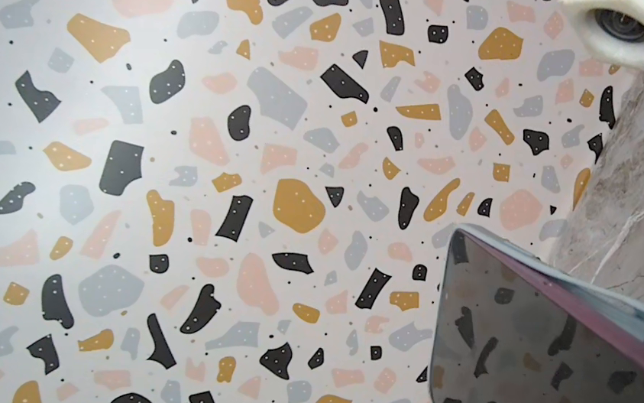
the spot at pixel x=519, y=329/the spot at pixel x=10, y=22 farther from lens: the spot at pixel x=10, y=22
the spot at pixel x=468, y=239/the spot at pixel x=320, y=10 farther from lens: the spot at pixel x=320, y=10
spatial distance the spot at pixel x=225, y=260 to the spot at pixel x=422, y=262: 238 mm
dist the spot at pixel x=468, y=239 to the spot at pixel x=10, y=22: 612 mm
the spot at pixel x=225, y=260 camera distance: 662 mm
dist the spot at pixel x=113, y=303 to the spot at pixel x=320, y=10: 389 mm
